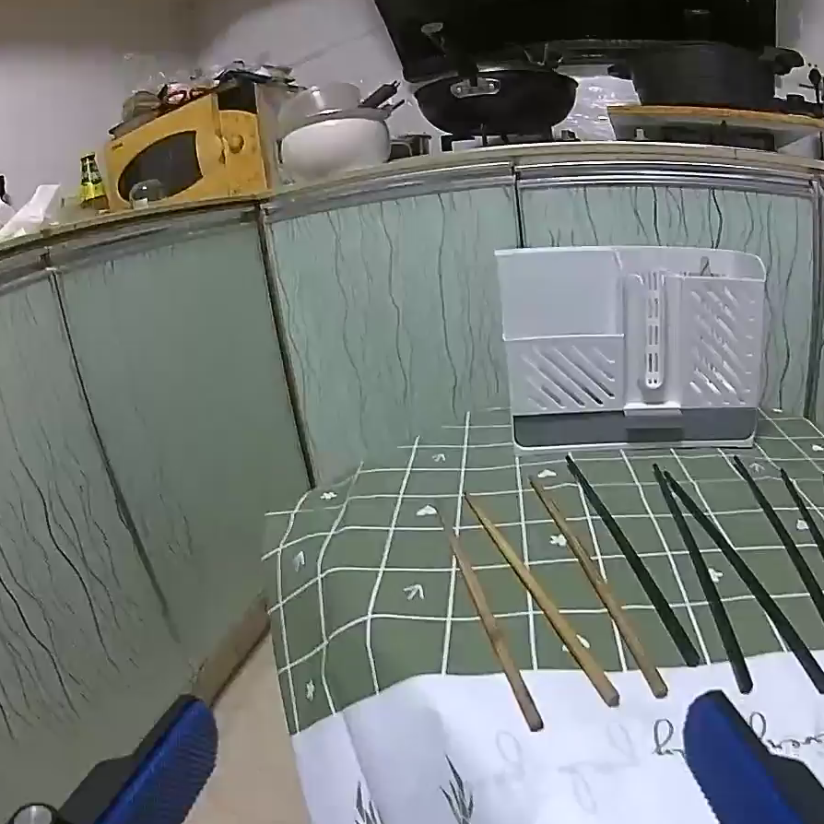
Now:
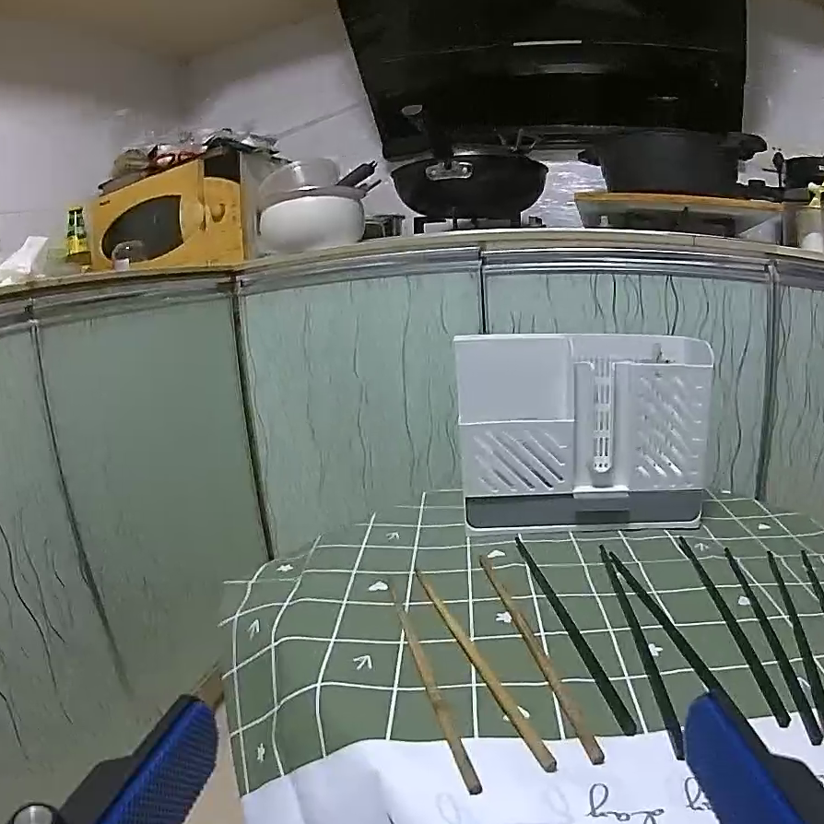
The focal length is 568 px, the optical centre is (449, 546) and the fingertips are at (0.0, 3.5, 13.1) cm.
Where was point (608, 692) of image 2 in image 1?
[669, 620]
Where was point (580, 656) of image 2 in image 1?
[639, 581]
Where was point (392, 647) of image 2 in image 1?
[443, 575]
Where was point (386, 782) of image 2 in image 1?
[443, 718]
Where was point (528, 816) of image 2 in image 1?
[592, 754]
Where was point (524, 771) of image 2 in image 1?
[586, 705]
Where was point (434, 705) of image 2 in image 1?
[490, 636]
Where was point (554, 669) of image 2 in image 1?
[613, 595]
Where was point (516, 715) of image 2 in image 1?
[575, 645]
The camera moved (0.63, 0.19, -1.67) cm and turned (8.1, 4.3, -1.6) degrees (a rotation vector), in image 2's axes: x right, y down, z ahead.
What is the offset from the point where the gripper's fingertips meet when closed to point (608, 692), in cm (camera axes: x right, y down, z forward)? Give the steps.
Match in image 1: (669, 620)
Lens distortion: too large to triangulate
Estimated depth ≈ 32.9 cm
Right of the camera ≈ 9.7 cm
Down from the camera ≈ 8.9 cm
From the fingertips = (right, down, depth) − fingertips = (9.7, 8.9, 32.9) − (0.0, 3.5, 13.1) = (9.7, 5.4, 19.8) cm
If I closed now, would that point be between the fingertips? no
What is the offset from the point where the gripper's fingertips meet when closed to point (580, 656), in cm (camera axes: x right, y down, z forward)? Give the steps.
Match in image 1: (639, 581)
Lens distortion: too large to triangulate
Estimated depth ≈ 36.2 cm
Right of the camera ≈ 8.6 cm
Down from the camera ≈ 7.3 cm
From the fingertips = (right, down, depth) − fingertips = (8.6, 7.3, 36.2) − (0.0, 3.5, 13.1) = (8.6, 3.8, 23.1) cm
If I closed now, would that point be between the fingertips? no
